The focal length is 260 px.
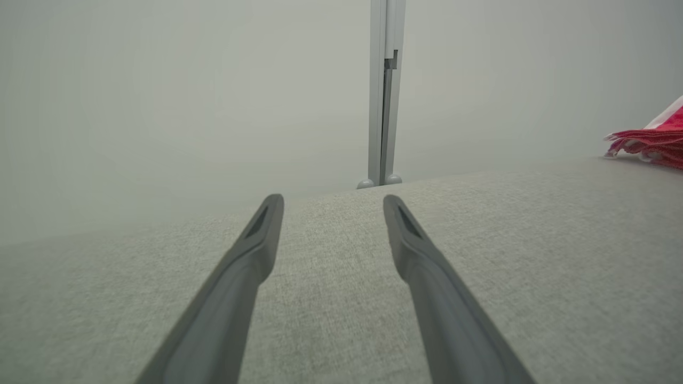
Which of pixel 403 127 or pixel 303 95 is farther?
pixel 403 127

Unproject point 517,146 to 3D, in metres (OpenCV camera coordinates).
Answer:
(0.445, -0.102, 0.654)

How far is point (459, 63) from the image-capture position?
0.52 metres

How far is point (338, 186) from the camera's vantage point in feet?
1.83

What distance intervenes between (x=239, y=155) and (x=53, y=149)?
28.5cm

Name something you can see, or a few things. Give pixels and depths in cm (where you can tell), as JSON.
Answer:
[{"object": "pale grey upright metal post", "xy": [386, 106], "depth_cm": 52.3}, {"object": "garment", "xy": [648, 141]}]

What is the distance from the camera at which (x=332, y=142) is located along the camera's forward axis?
51.6 centimetres

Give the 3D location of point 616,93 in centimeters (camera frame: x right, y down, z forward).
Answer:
(74.7, -25.6, 67.1)

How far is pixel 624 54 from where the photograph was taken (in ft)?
2.05

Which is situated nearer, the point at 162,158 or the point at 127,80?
the point at 127,80

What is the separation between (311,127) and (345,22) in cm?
18.8

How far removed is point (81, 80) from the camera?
0.37 metres

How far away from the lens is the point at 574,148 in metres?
0.71

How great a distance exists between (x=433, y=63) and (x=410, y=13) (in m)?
0.10

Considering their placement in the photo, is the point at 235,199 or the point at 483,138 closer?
the point at 235,199

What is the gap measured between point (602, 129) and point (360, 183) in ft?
2.41

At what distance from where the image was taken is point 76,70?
361 millimetres

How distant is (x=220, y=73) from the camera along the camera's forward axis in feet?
1.37
